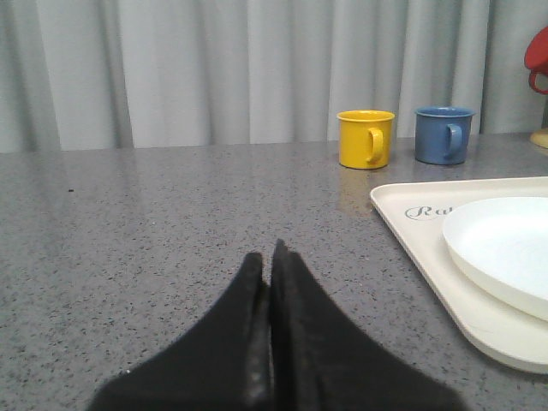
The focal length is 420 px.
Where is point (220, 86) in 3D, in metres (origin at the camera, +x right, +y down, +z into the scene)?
(-0.089, -0.164, 0.688)

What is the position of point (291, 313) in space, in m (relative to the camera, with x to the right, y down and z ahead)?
(0.003, 0.026, 0.085)

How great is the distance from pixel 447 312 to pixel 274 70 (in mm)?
496

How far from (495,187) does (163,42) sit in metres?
0.50

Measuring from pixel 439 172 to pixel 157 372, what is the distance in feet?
1.73

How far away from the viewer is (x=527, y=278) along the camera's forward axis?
29.4cm

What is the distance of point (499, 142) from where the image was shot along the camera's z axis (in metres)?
0.67

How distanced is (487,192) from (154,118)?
1.636ft

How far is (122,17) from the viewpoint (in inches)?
24.74

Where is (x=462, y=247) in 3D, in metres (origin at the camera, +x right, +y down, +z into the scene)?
(0.151, 0.049, 0.338)

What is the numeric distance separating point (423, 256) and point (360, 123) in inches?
9.54

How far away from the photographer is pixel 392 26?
65.6 centimetres

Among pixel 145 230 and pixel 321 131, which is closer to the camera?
pixel 145 230

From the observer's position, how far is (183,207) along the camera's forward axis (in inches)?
17.65

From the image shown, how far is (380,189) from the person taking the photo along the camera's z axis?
1.468 ft

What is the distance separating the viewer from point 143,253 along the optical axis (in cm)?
35.1

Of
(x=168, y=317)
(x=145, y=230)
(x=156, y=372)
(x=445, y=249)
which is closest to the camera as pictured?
(x=156, y=372)

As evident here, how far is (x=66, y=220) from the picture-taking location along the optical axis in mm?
427

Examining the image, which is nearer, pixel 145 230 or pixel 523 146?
pixel 145 230

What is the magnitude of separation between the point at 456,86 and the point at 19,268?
2.116 ft

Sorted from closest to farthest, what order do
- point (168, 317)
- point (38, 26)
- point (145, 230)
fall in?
1. point (168, 317)
2. point (145, 230)
3. point (38, 26)

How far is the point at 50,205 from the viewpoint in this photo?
0.47 metres

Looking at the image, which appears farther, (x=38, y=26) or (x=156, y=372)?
(x=38, y=26)
